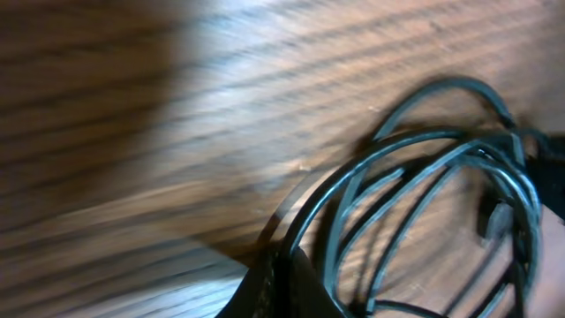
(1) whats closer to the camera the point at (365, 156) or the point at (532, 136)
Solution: point at (365, 156)
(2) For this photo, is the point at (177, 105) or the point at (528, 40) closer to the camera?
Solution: point at (177, 105)
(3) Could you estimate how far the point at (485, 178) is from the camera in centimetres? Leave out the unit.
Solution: 13.7
